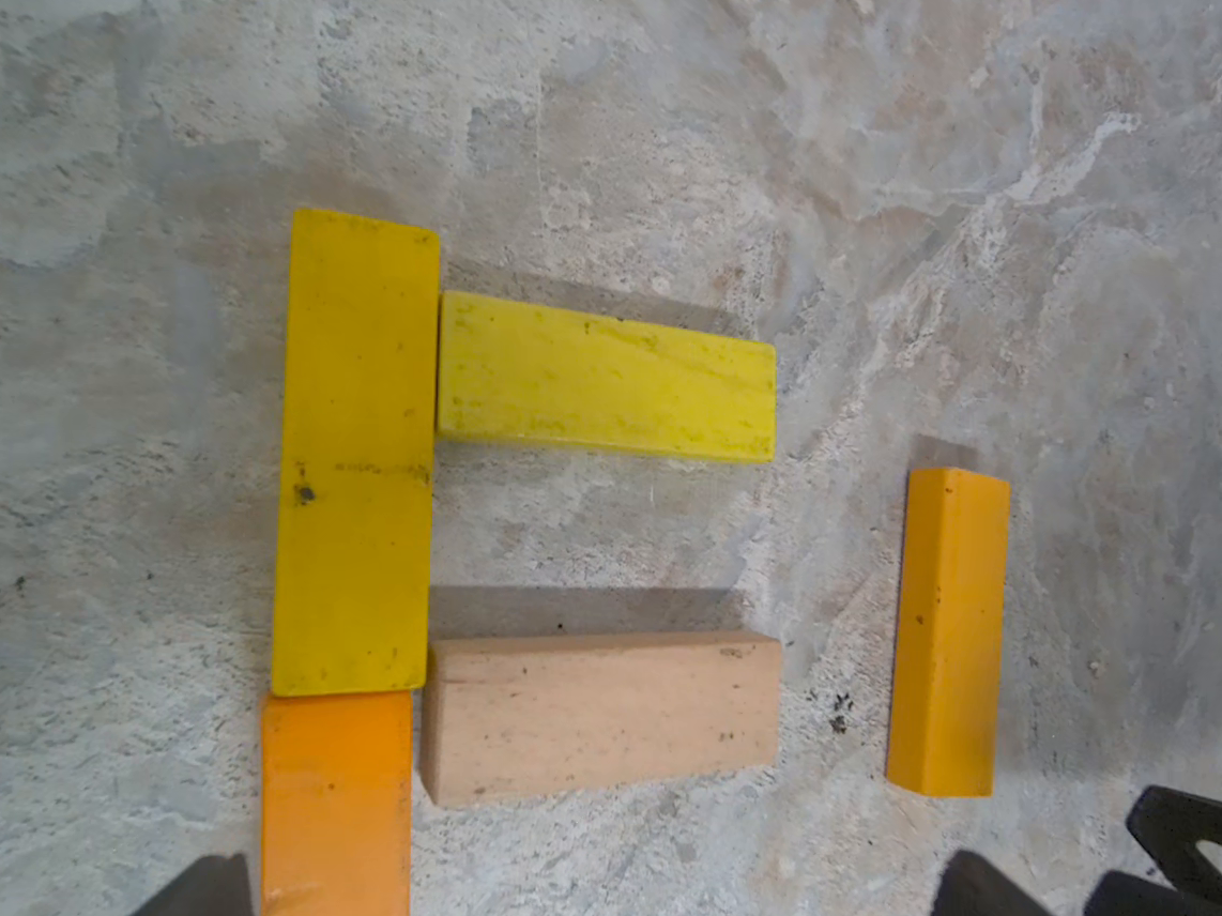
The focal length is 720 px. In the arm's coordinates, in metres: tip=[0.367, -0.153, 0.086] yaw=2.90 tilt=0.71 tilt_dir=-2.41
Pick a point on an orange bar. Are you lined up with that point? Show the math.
Orange bar: pixel (336, 744)
Going straight down, the gripper lands at: (467, 763)
Gap right in the image ≈ -0.025 m
Gap up in the image ≈ 0.005 m
Image right, in the arm's axes = (cos(yaw), sin(yaw)) = (cos(2.90), sin(2.90)) = (-0.971, 0.239)
Image up, in the arm's axes = (-sin(yaw), cos(yaw)) = (-0.239, -0.971)
Move = gap right × image right + gap up × image up = -0.025 × (-0.971, 0.239) + 0.005 × (-0.239, -0.971) = (0.023, -0.011) m
New position = tip + move = (0.367, -0.153) + (0.023, -0.011) = (0.390, -0.164) m
Distance to move = √(0.023² + (-0.011)²) = 0.025 m
Lined up (within 0.02 m)? 0.025 ≥ 0.02, so no
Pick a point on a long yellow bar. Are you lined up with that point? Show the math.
Long yellow bar: pixel (957, 507)
Going straight down, the gripper lands at: (467, 763)
Gap right in the image ≈ 0.146 m
Gap up in the image ≈ 0.050 m
Image right, in the arm's axes = (cos(yaw), sin(yaw)) = (cos(2.90), sin(2.90)) = (-0.971, 0.239)
Image up, in the arm's axes = (-sin(yaw), cos(yaw)) = (-0.239, -0.971)
Move = gap right × image right + gap up × image up = 0.146 × (-0.971, 0.239) + 0.050 × (-0.239, -0.971) = (-0.154, -0.014) m
New position = tip + move = (0.367, -0.153) + (-0.154, -0.014) = (0.213, -0.167) m
Distance to move = √((-0.154)² + (-0.014)²) = 0.155 m
Lined up (within 0.02 m)? 0.155 ≥ 0.02, so no
